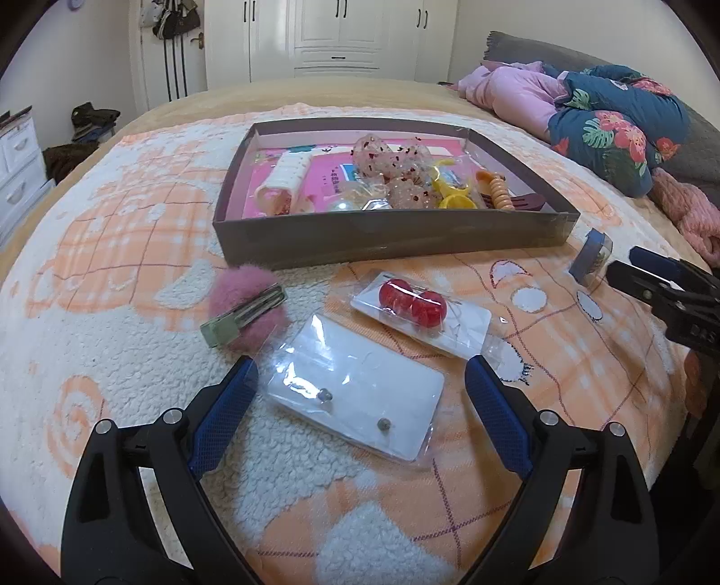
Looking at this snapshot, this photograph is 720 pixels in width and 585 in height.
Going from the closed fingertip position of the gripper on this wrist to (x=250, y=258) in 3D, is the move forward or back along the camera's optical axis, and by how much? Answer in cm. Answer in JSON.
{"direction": "forward", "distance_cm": 2.4}

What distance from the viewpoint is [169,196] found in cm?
21.5

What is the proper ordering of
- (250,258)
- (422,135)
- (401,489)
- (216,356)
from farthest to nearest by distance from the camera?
1. (422,135)
2. (250,258)
3. (216,356)
4. (401,489)

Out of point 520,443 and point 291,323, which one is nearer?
point 520,443

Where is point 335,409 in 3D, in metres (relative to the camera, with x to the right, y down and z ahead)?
(-0.009, 0.045, 0.096)

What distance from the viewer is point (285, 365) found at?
10.3 centimetres

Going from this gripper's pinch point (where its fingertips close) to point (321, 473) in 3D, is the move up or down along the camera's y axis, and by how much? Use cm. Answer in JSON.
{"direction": "down", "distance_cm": 3.4}

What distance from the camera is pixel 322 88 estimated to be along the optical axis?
77.5 cm

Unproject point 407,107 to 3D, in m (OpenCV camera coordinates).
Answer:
(0.118, -0.448, 0.584)

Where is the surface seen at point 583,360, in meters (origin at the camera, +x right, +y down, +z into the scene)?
(0.137, 0.045, 0.125)

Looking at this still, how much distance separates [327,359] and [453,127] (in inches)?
14.50

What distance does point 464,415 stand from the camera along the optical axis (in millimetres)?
106

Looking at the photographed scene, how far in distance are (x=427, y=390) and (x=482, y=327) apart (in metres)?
0.048

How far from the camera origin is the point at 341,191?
0.168 metres

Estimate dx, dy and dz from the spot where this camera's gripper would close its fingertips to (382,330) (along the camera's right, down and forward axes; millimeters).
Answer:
(12, -13, 5)

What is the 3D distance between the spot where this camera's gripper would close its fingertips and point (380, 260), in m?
0.070

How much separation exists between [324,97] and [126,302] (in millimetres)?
708

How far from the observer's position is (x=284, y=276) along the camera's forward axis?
6.33 inches

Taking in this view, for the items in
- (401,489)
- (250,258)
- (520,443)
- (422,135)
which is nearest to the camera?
(520,443)

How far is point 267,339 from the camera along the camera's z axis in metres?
0.115

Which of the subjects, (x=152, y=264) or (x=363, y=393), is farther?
(x=152, y=264)

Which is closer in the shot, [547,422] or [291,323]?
[547,422]

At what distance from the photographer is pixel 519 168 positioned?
0.265 meters

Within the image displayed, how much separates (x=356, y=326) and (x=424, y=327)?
34mm

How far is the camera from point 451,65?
6.797ft

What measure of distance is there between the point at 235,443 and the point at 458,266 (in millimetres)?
164

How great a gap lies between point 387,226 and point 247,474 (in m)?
0.144
